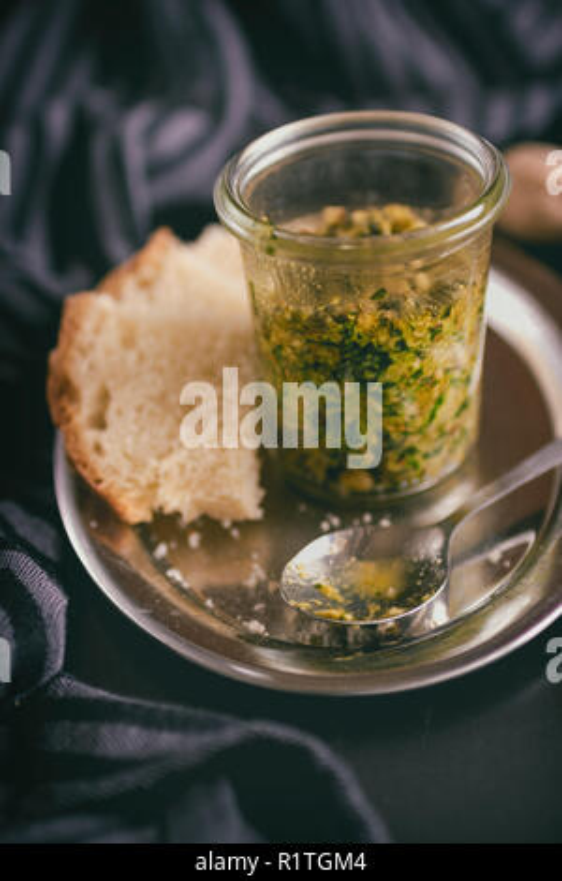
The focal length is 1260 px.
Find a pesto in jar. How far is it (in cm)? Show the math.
Pixel: (384, 351)
Opposite edges: (351, 212), (411, 490)
Size in pixels = √((411 − 351)² + (490 − 212)²) = 284 px
Physical size ≈ 6.7 cm
Depth = focal length × physical size ÷ size in pixels = 1260 × 6.7 ÷ 284 = 29.7 cm
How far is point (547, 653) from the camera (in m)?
0.282
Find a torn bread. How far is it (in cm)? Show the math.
Pixel: (152, 373)
Opposite edges: (148, 520), (163, 231)
Size in pixels = √((163 − 148)² + (520 − 231)²) = 289 px
Physical size ≈ 7.8 cm
Depth = focal length × physical size ÷ size in pixels = 1260 × 7.8 ÷ 289 = 34.0 cm
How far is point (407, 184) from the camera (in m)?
0.337
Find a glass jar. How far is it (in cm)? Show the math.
Pixel: (369, 280)
Opposite edges: (347, 115), (399, 493)
Size in pixels = √((399 − 347)² + (493 − 115)²) = 382 px
Physical size ≈ 9.3 cm
Depth = focal length × physical size ÷ size in pixels = 1260 × 9.3 ÷ 382 = 30.7 cm
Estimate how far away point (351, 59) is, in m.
0.453
